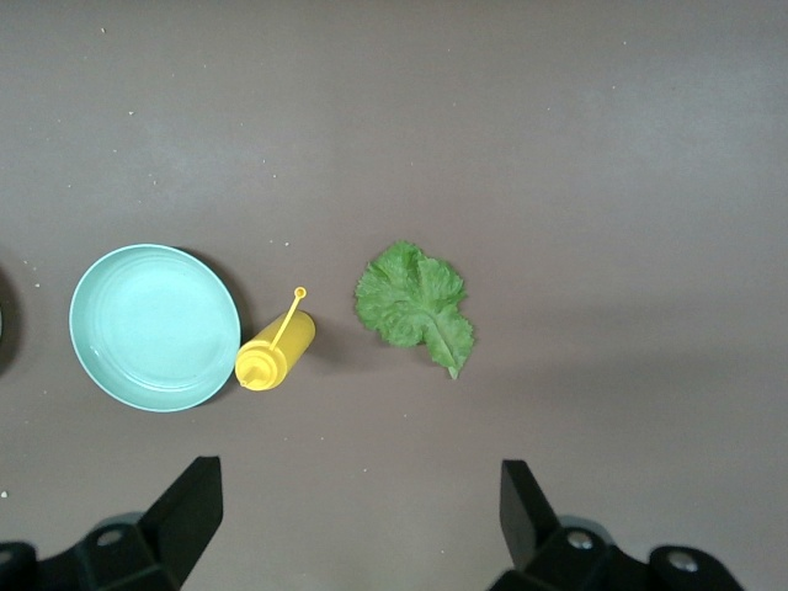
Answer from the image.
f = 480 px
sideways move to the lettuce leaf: right 3 cm
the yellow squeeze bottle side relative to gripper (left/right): left
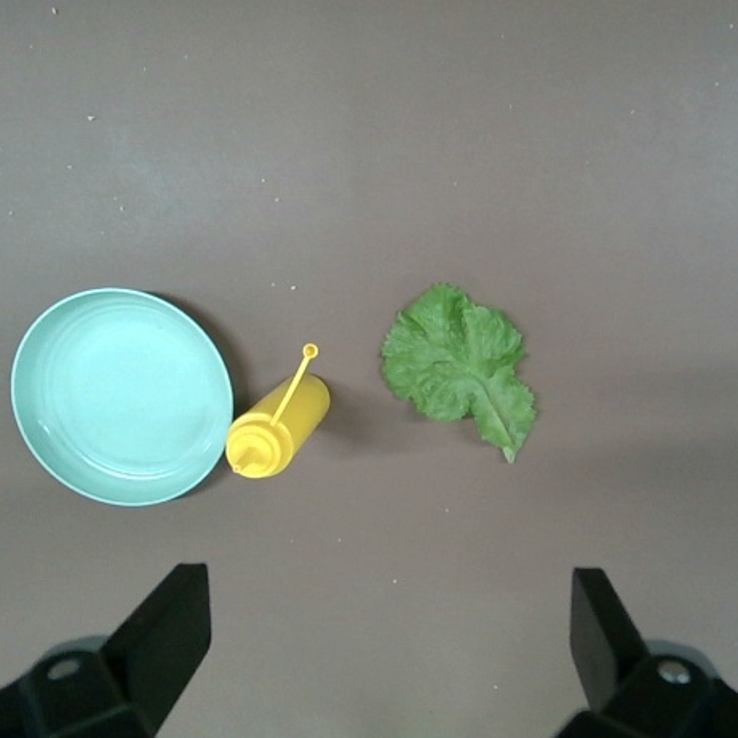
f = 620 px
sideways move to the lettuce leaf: right 3 cm
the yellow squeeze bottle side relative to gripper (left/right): left
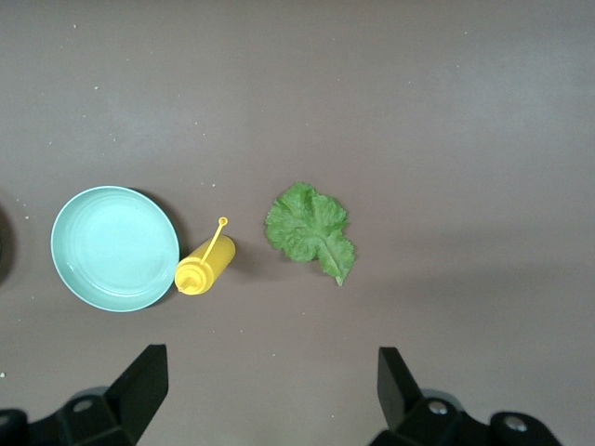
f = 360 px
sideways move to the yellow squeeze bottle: left 10 cm
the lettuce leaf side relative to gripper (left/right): right
